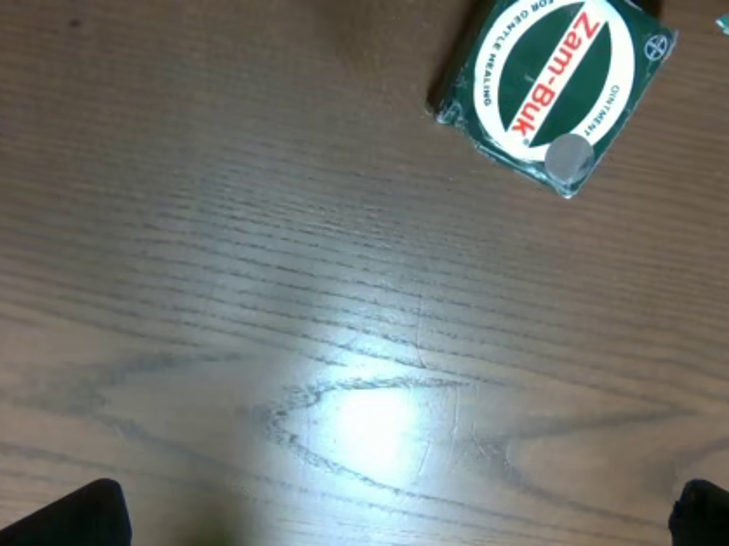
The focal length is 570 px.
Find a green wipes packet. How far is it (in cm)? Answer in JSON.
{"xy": [562, 58], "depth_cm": 17.8}
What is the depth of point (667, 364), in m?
0.27
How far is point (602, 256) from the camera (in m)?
0.24
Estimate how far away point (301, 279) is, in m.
0.24
